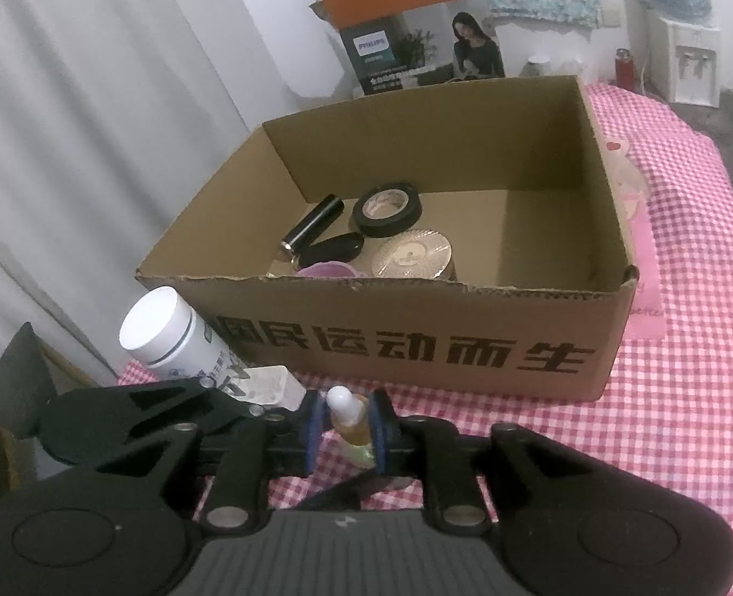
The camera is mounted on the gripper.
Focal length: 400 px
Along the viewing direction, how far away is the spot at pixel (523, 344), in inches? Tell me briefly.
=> Roughly 7in from the viewpoint.
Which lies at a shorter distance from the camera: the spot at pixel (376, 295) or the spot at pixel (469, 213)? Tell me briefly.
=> The spot at pixel (376, 295) is closer to the camera.
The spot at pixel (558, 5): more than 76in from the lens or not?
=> No
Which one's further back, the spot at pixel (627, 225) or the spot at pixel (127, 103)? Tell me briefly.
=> The spot at pixel (127, 103), by depth.
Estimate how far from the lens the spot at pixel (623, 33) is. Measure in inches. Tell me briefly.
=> About 45in.
